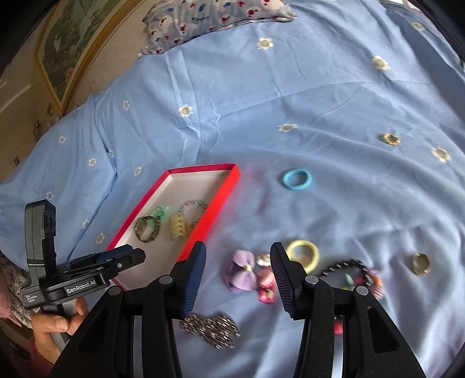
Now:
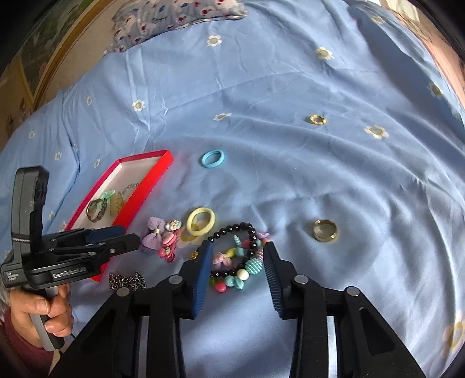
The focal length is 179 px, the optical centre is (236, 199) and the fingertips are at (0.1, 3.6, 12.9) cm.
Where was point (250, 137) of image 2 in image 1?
[334, 157]
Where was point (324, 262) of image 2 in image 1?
[422, 295]
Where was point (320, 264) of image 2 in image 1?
[420, 297]
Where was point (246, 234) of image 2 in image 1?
[357, 272]
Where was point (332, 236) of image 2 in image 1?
[426, 269]
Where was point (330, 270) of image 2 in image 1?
[427, 303]
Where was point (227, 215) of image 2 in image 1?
[331, 249]
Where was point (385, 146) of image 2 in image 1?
[451, 172]
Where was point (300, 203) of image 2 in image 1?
[398, 237]
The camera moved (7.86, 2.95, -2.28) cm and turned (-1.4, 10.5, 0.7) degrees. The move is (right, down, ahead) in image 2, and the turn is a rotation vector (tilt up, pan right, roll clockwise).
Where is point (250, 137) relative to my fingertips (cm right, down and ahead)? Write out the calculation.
Match in image 1: (334, 157)
Lens distortion: too large to triangulate
Depth: about 28.3 cm
Right of the camera: about 2.5 cm
Down from the camera: about -10.2 cm
Offset = (right, down, depth) - fingertips = (2.5, -10.2, 28.3) - (0.1, 3.6, 12.9) = (2.4, -13.8, 15.4) cm
Between the fingers? no
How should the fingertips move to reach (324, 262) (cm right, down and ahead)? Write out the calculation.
Match in image 1: (422, 295)
Lens distortion: too large to triangulate
Depth: about 12.4 cm
Right of the camera: about 7.0 cm
Down from the camera: about 5.0 cm
Offset = (right, down, depth) - fingertips = (7.0, 5.0, 12.4) - (0.1, 3.6, 12.9) = (6.9, 1.4, -0.5) cm
Between the fingers? no
